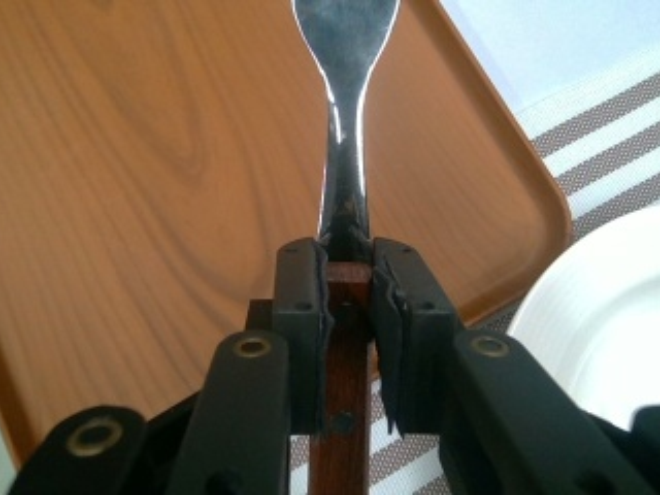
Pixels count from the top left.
the tray at (104, 176) depth estimate ... 0.211 meters.
camera range to the fork at (343, 155) ... 0.102 meters.
depth to point (141, 310) ... 0.202 meters.
point (625, 287) distance from lens ... 0.196 meters.
